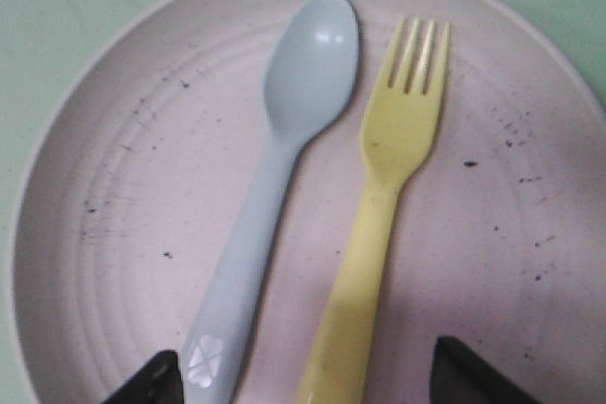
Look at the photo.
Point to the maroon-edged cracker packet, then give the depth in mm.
no maroon-edged cracker packet visible
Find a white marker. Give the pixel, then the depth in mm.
not visible
